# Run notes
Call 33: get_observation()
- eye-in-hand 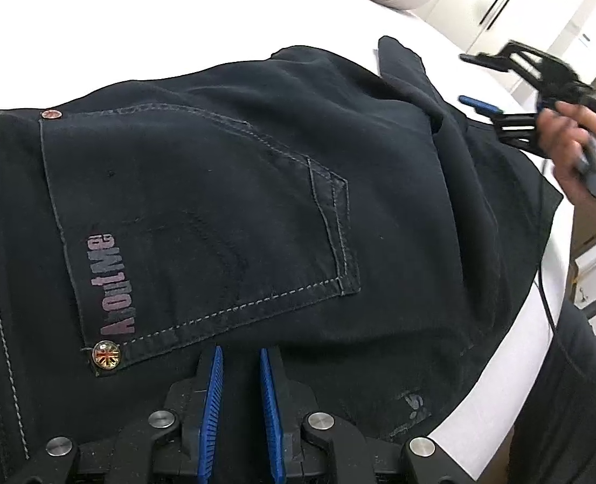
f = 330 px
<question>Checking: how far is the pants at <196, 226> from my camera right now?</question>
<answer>13.3 cm</answer>
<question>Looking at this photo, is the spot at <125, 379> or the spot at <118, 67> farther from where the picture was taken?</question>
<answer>the spot at <118, 67></answer>
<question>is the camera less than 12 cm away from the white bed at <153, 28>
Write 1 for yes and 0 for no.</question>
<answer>0</answer>
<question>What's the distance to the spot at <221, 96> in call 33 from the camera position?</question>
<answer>18.2 cm</answer>
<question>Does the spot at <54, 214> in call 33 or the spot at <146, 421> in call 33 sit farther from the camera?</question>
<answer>the spot at <54, 214> in call 33</answer>
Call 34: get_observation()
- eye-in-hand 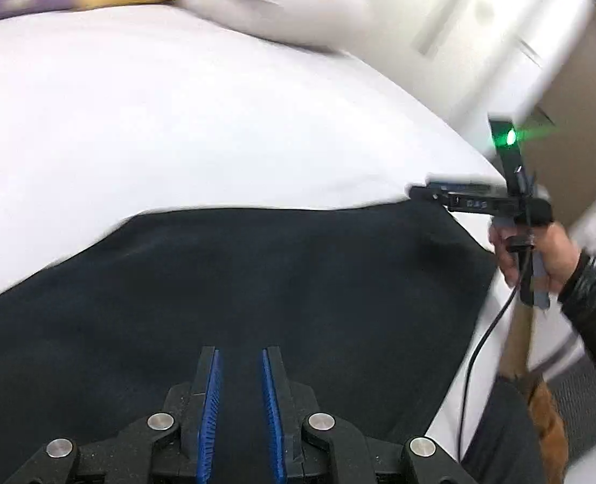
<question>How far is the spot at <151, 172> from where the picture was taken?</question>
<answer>33.4 cm</answer>
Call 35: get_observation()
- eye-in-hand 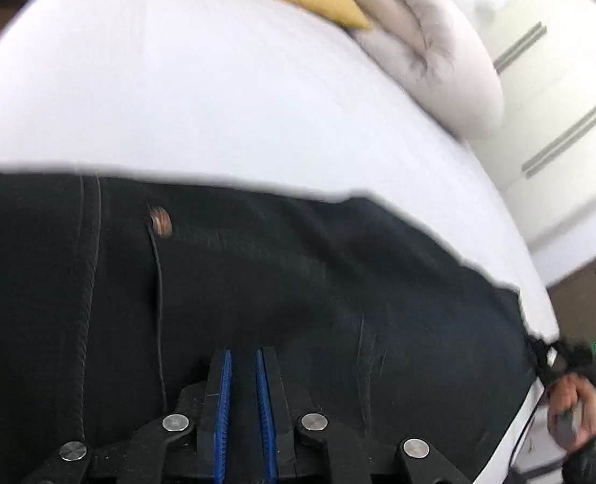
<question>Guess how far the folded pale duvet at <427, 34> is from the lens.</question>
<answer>90.2 cm</answer>
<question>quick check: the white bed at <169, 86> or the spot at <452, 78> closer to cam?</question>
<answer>the white bed at <169, 86></answer>
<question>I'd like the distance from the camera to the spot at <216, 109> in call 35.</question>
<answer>28.1 cm</answer>
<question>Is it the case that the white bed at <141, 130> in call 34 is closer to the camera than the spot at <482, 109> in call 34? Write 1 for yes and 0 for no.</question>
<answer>1</answer>
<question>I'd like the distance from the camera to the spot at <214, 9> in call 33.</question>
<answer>38.1 cm</answer>
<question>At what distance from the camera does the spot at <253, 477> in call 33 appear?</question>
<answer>10.0 cm</answer>
